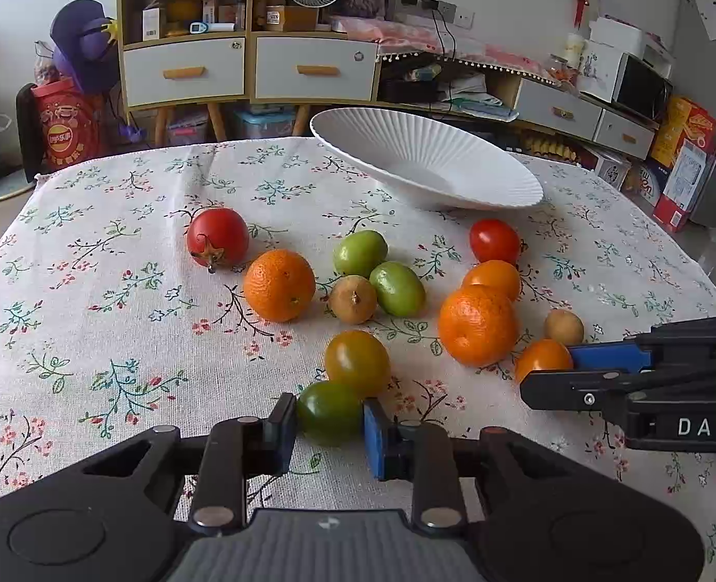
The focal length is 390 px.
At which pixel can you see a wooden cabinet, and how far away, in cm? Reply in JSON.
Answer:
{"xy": [246, 34], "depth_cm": 87.0}

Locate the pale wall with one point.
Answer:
(14, 9)

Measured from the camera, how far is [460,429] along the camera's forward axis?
0.540 feet

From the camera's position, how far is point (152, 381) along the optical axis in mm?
160

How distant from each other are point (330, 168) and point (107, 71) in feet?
3.46

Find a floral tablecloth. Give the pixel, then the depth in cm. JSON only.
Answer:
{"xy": [80, 251], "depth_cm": 22.4}

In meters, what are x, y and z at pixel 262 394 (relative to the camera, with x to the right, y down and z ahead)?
(-0.043, 0.046, 0.165)

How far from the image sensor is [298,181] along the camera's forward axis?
0.32 metres

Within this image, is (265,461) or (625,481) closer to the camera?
(265,461)

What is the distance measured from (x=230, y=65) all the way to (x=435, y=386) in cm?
108.3

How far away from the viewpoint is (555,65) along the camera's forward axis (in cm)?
127.8

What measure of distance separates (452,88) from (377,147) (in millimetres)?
1023

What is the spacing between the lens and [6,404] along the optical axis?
0.13 metres

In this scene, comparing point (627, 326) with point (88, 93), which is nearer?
point (627, 326)

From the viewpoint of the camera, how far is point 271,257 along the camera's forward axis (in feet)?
0.61

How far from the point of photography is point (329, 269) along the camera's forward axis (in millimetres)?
238

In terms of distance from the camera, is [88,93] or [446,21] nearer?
[88,93]

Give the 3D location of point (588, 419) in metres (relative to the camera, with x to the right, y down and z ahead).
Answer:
(0.130, 0.068, 0.177)

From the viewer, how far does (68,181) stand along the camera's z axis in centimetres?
30.2

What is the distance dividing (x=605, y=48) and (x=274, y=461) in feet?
6.12
